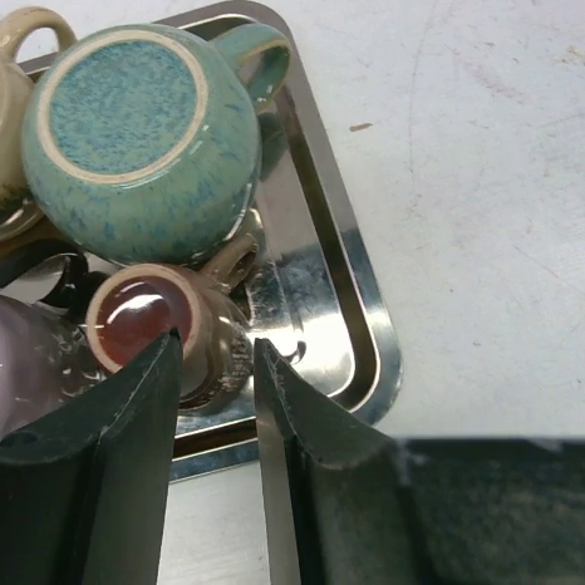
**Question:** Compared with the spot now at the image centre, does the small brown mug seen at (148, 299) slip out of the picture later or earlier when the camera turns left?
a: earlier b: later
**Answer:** b: later

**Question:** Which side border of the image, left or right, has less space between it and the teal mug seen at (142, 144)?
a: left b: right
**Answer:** a: left

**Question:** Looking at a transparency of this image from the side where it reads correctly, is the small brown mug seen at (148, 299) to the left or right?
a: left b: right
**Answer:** a: left

